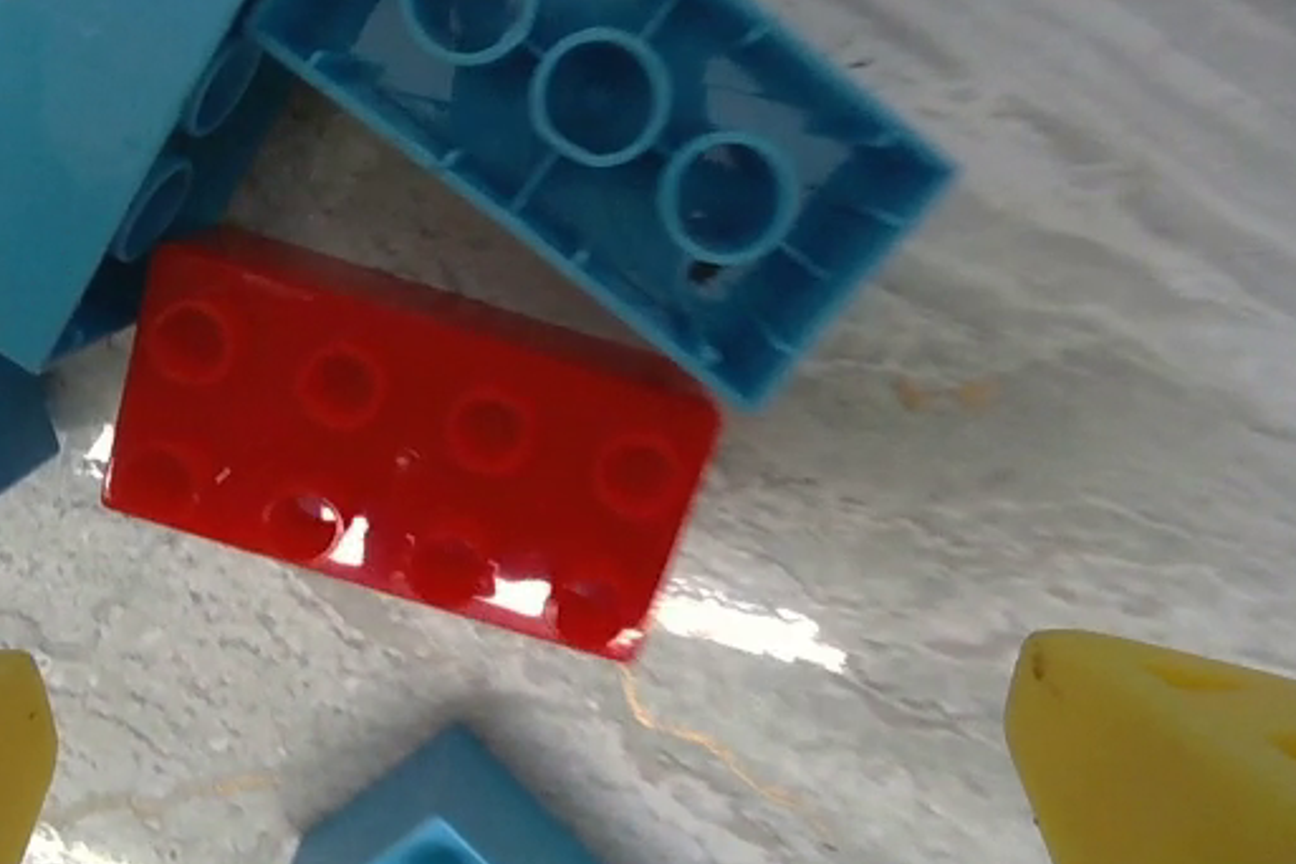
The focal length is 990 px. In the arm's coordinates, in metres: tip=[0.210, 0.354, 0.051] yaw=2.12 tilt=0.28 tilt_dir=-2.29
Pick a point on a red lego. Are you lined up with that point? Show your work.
Red lego: pixel (395, 435)
Spot straight below the gripper: (540, 611)
Error right in the picture ≈ -0.015 m
Error up in the picture ≈ 0.021 m
Picture right, in the arm's axes = (cos(yaw), sin(yaw)) = (cos(2.12), sin(2.12)) = (-0.522, 0.853)
Picture up, in the arm's axes = (-sin(yaw), cos(yaw)) = (-0.853, -0.522)
Move = error right × picture right + error up × picture up = -0.015 × (-0.522, 0.853) + 0.021 × (-0.853, -0.522) = (-0.010, -0.024) m
Goal = tip + move = (0.210, 0.354) + (-0.010, -0.024) = (0.200, 0.330) m
Length of the move = √((-0.010)² + (-0.024)²) = 0.026 m
Lined up (within 0.02 m)? 0.026 ≥ 0.02, so no
